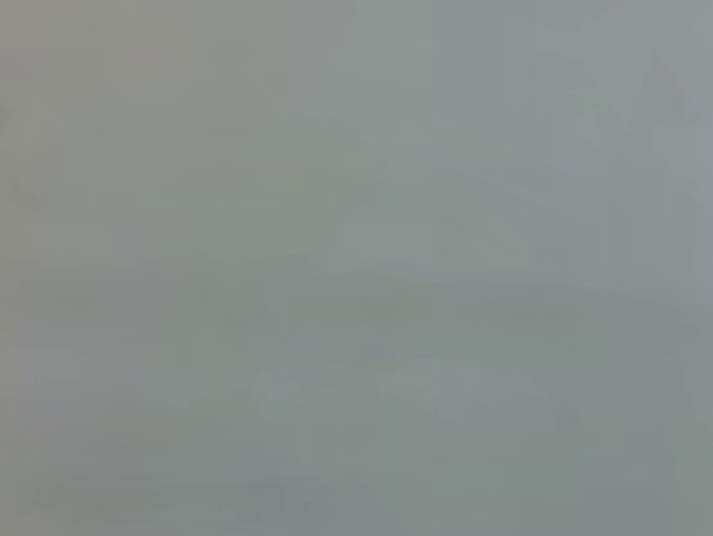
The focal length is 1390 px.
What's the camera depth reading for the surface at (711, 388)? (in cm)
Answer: Around 51.7 centimetres.
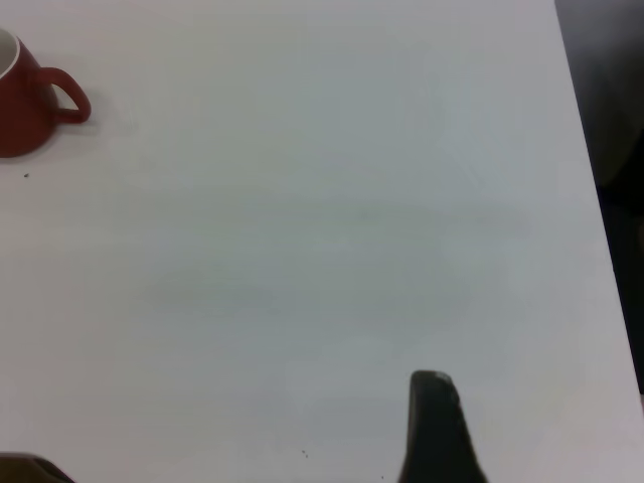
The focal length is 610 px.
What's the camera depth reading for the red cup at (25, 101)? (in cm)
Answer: Around 52.3 centimetres.
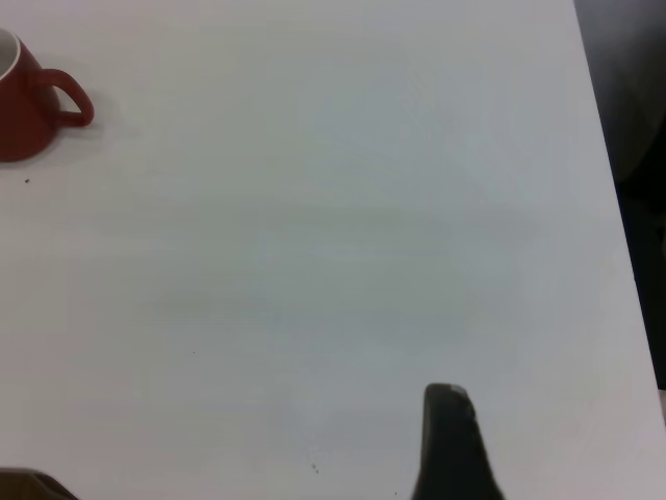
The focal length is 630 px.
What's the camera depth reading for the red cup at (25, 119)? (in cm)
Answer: Around 53.2 centimetres.
